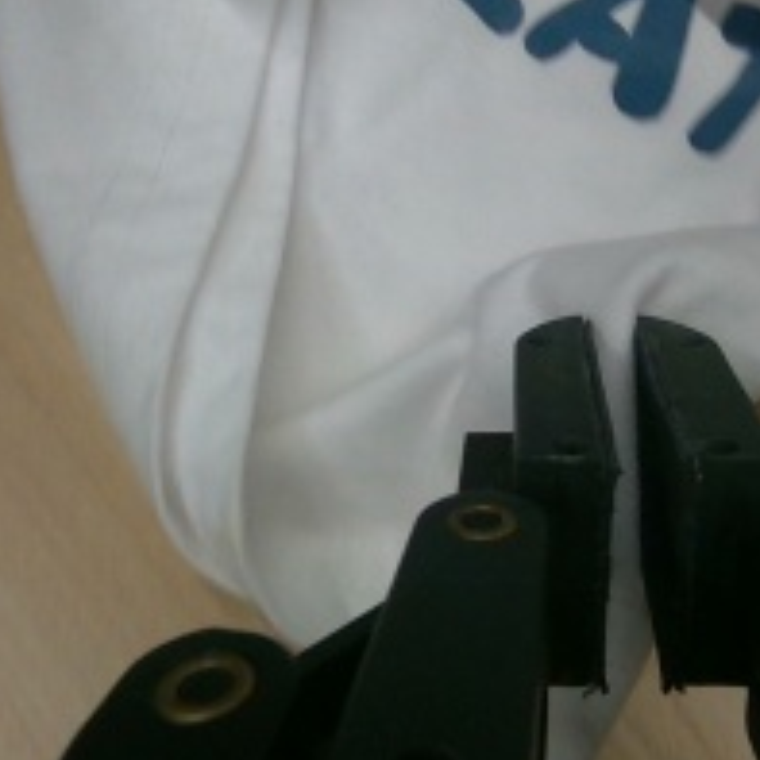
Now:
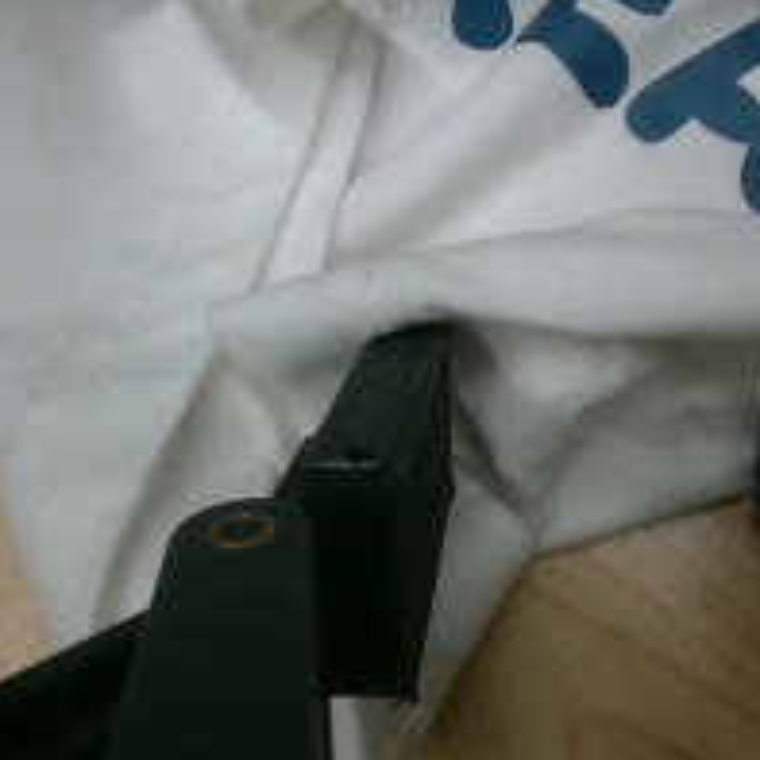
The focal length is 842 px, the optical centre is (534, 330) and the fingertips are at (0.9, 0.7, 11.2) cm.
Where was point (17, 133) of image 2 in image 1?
[24, 22]
